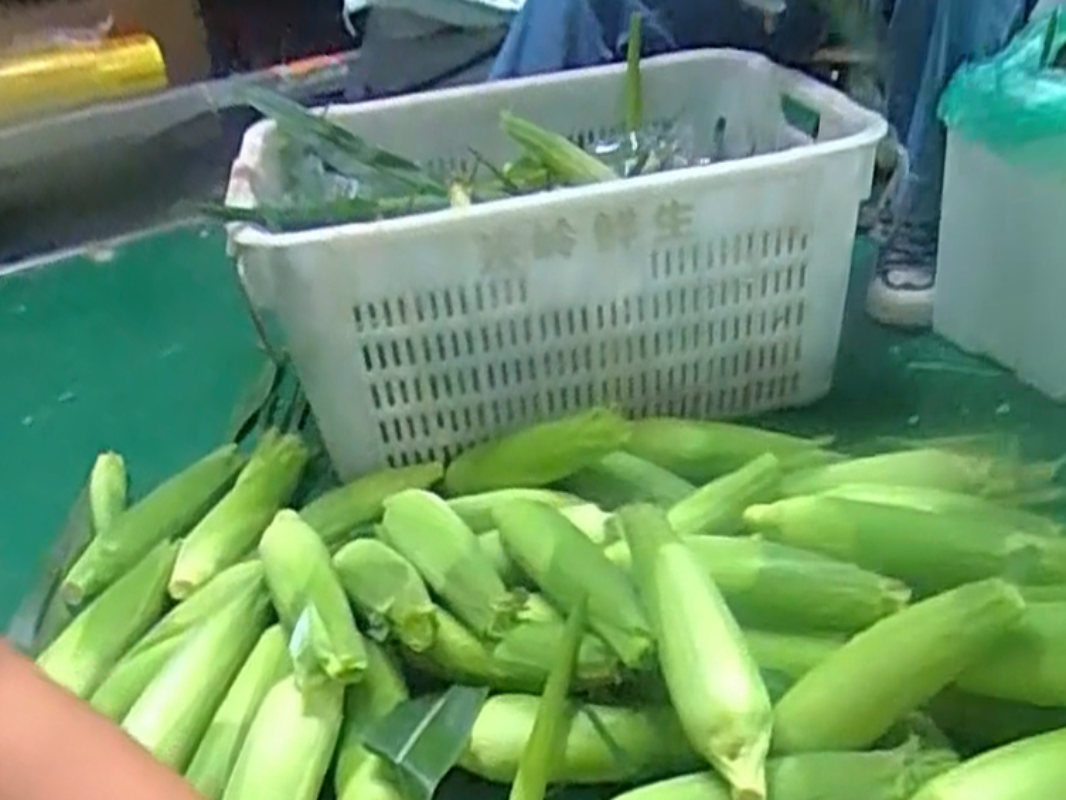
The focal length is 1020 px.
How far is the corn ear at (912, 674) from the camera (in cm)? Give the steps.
Endpoints: (780, 754), (1003, 580)
Real size ≈ 17.5 cm
Size in the image = sqrt((1003 - 780)^2 + (754 - 580)^2) = 283 px
Depth = focal length * real size / size in the image = 1020 * 17.5 / 283 = 63.1 cm
